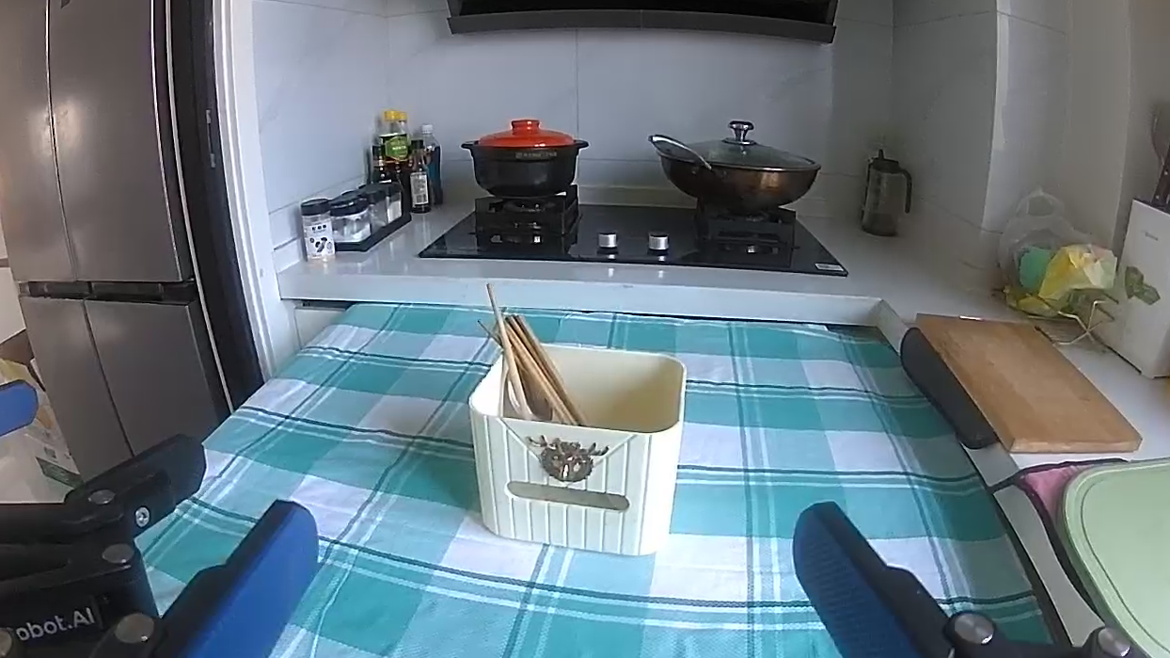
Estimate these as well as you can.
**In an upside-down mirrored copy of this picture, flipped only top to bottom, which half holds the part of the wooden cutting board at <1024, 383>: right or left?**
Right

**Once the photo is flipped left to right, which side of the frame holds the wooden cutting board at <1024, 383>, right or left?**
Left

